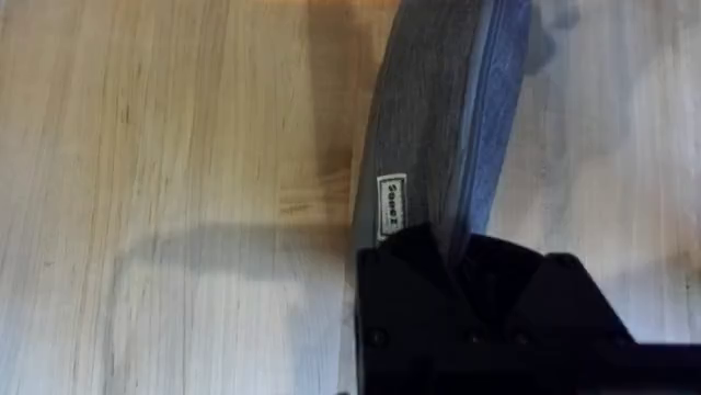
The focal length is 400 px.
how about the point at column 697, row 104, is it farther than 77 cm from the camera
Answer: Nope.
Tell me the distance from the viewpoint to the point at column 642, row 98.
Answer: The distance between the lens and the point at column 642, row 98 is 30.6 cm.
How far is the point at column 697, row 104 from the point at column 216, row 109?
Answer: Going straight from the point at column 697, row 104 to the point at column 216, row 109 covers 36.2 cm.
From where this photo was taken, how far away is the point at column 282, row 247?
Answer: The point at column 282, row 247 appears at a camera distance of 25.8 cm.
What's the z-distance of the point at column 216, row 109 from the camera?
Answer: The point at column 216, row 109 sits 26.4 cm from the camera.
